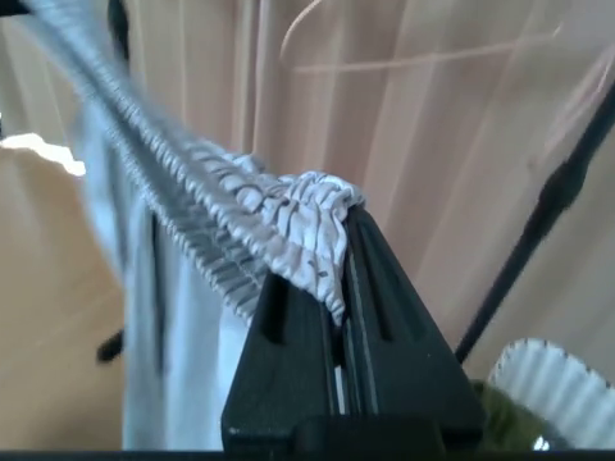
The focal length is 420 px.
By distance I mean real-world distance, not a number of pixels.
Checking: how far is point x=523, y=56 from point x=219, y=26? 23.6 inches
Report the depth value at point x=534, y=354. 28.5 inches
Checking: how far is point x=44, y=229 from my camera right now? 52.2 inches
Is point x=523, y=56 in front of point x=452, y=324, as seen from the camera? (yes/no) yes
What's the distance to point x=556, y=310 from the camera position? 33.3 inches
